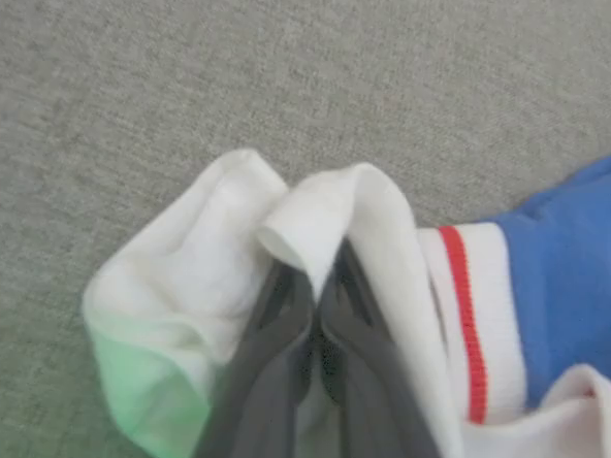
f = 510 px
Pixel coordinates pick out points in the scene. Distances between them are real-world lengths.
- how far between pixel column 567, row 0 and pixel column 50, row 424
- 19 cm
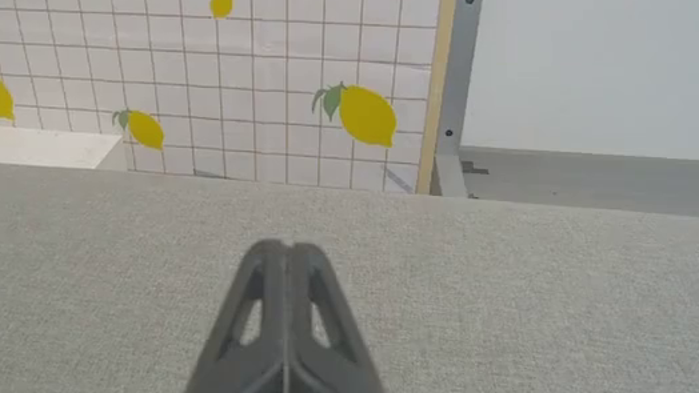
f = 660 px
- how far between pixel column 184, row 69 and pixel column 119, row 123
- 15 cm
